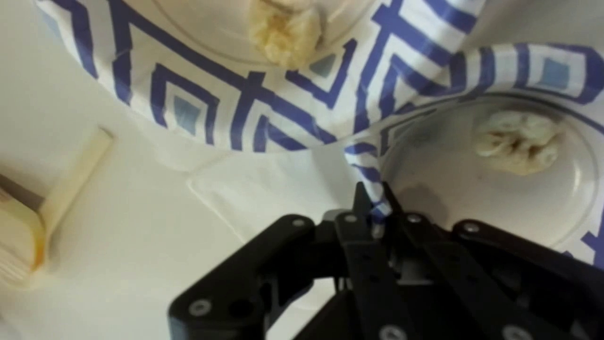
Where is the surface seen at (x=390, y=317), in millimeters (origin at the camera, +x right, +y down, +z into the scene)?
(18, 31, 73)

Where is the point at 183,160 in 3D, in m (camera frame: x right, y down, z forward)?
(-0.064, -0.006, 0.184)

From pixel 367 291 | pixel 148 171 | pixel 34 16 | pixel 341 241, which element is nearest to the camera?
pixel 367 291

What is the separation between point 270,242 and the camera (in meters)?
0.111

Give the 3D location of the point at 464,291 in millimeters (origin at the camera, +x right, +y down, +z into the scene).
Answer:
(39, 29, 84)

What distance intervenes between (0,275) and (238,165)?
8.04 inches

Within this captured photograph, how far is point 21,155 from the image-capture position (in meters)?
0.194

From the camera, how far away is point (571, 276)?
0.313ft

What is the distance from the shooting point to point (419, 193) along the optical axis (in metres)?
0.171

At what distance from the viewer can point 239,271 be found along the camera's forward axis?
97 millimetres

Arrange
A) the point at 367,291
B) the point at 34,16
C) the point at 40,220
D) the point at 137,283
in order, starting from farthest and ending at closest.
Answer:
1. the point at 137,283
2. the point at 40,220
3. the point at 34,16
4. the point at 367,291

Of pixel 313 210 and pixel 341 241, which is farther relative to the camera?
pixel 313 210

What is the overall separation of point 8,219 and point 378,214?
22.1cm

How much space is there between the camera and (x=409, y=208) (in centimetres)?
17.7

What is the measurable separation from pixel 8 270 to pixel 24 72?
15.3 centimetres

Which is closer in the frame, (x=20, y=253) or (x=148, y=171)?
(x=148, y=171)

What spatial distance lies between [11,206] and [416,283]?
0.234m

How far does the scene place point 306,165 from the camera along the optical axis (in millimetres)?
174

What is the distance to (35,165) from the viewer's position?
197mm

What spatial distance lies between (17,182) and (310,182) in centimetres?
17.4

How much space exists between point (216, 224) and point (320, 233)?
0.327 feet

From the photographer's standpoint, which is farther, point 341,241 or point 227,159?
point 227,159

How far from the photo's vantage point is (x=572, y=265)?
10.1 cm
